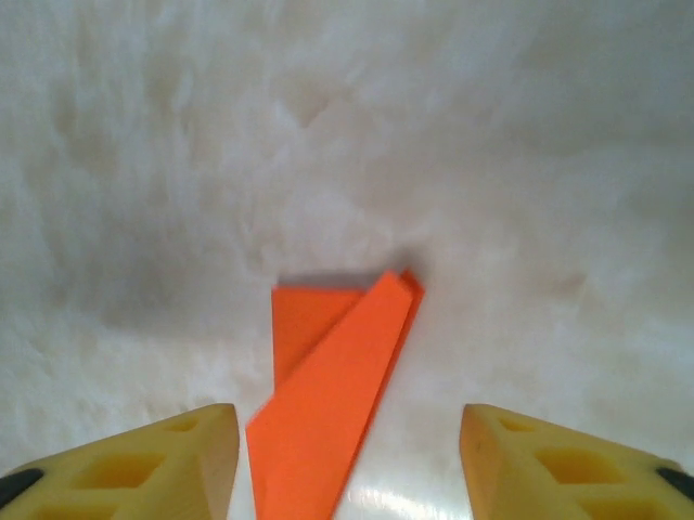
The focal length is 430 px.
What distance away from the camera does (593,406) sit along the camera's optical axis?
149 mm

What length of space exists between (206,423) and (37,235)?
0.399 meters

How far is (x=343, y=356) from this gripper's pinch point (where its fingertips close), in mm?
95

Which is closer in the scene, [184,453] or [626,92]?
[184,453]

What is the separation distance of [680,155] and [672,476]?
0.376ft

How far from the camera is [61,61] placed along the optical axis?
0.354 metres

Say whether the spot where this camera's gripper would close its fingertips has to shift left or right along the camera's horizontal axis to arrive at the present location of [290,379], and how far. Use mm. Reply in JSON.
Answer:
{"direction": "left", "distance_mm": 27}

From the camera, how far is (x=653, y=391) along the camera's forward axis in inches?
5.49

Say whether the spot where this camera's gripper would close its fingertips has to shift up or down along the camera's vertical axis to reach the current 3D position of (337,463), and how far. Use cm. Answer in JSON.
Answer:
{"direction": "down", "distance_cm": 5.7}

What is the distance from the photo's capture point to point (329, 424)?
0.196 metres

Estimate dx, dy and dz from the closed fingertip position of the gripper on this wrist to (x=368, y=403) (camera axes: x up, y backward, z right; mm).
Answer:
(-26, -94, 9)

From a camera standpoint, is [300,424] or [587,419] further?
[300,424]

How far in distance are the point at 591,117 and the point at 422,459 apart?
0.494ft

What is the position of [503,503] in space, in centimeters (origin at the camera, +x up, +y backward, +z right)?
(-4.0, -7.1, 2.6)

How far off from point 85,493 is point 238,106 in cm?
22.2

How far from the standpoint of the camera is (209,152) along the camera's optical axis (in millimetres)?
255

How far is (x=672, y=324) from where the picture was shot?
0.137 metres

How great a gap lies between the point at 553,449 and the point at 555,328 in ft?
0.311

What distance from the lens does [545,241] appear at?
157mm

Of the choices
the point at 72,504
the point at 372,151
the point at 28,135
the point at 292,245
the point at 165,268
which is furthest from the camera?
the point at 28,135

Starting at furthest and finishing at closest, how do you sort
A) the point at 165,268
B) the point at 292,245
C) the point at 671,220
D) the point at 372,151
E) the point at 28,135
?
the point at 28,135 → the point at 165,268 → the point at 292,245 → the point at 372,151 → the point at 671,220

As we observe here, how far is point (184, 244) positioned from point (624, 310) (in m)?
0.234

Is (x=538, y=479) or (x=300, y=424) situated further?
(x=300, y=424)

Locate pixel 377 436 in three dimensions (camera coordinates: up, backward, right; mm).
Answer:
(-79, -195, 14)

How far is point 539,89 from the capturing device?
0.157m

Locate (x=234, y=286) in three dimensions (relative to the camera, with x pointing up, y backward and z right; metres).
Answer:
(-0.013, -0.244, -0.064)

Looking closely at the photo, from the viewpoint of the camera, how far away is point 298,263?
0.719ft
